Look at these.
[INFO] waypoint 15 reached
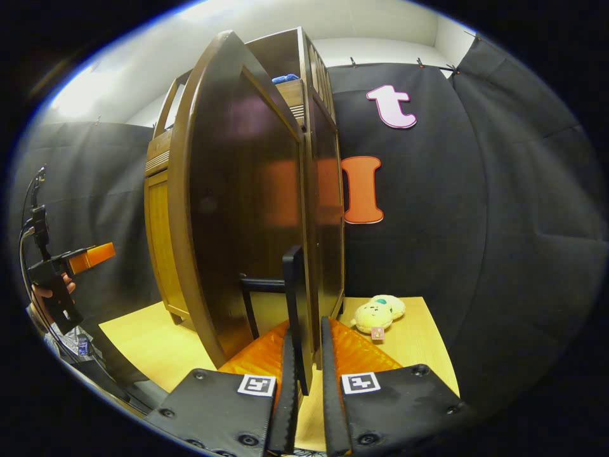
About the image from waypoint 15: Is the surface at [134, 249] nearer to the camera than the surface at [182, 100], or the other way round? surface at [182, 100]
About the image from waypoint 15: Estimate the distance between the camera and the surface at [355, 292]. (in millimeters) 842
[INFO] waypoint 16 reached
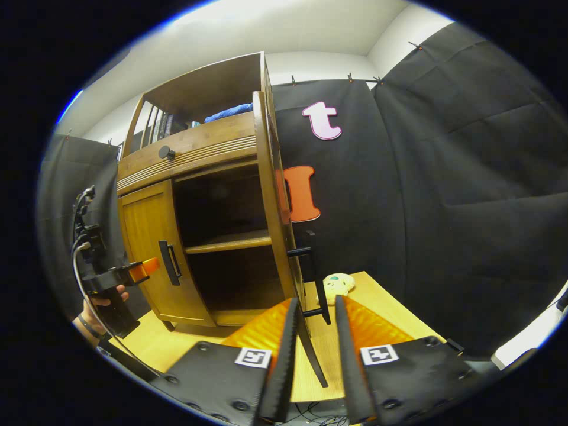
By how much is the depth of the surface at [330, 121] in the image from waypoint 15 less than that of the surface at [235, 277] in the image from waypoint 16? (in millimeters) 295
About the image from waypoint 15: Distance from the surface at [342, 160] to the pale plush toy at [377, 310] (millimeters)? 647
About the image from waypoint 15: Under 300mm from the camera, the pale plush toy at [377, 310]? No.
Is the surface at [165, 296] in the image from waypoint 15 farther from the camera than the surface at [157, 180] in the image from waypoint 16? Yes.
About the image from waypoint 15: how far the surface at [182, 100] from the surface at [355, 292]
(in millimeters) 915
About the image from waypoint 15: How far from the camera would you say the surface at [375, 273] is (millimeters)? 807
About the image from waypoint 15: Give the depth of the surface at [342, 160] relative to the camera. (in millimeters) 778
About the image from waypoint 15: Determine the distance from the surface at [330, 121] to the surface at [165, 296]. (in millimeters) 814
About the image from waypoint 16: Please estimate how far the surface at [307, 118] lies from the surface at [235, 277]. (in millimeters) 998
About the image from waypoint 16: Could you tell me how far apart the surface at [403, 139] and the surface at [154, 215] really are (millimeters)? 1178
